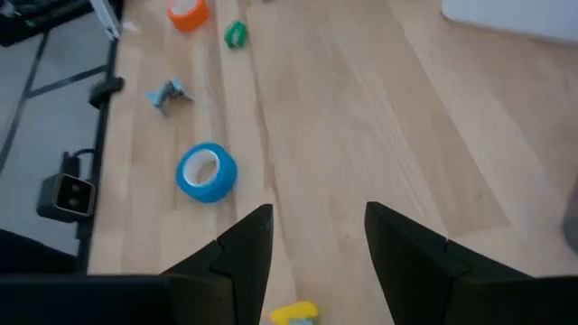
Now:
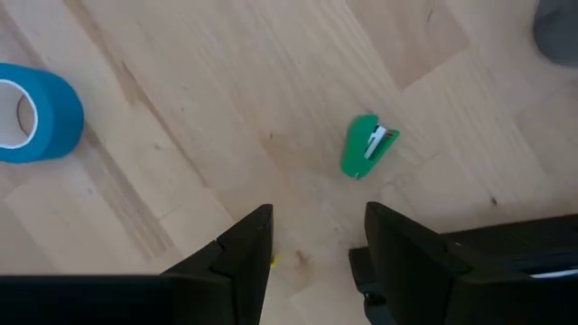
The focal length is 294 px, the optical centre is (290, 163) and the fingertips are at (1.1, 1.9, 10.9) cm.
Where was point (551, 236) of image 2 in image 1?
out of view
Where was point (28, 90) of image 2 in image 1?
[220, 159]
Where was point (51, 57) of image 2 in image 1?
[235, 149]
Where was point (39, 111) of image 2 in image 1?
[219, 171]
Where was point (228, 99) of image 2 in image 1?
[325, 204]
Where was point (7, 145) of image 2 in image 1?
[190, 182]
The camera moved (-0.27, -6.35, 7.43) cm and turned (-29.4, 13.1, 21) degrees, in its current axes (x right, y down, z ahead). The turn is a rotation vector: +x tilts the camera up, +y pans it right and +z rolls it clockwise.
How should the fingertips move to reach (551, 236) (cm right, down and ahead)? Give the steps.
Same point in image 1: out of view, so can't triangulate
Depth: about 16.8 cm
Right of the camera: about 15.1 cm
Down from the camera: about 4.2 cm
Offset = (right, down, depth) - fingertips = (15.1, 4.2, 16.8) - (1.1, 1.9, 10.9) = (14.0, 2.3, 5.9) cm
Is that point where the fingertips would close? no
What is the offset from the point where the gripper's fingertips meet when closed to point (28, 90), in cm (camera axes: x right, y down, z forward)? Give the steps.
Same point in image 1: (220, 159)
Lens distortion: small
Corrected for the turn = (220, 159) rotated by (29.4, -13.1, -21) degrees = (101, 36)
Shift in x = 101 - 28 = 73 px
Pixels from centre = 101 - 290 = -189 px
Depth = (focal length * move right - pixels from centre * move ahead) / shift = (294 * (-0.27) - (-189) * 7.43) / 73 = (-79.38 - (-1404.27)) / 73 = 1324.89 / 73 = 18.1 cm
Right of the camera: about -16.4 cm
Down from the camera: about -4.6 cm
Offset = (right, down, depth) - fingertips = (-16.4, -4.6, 18.1) - (1.1, 1.9, 10.9) = (-17.5, -6.5, 7.2) cm
Is that point where the fingertips would close? no
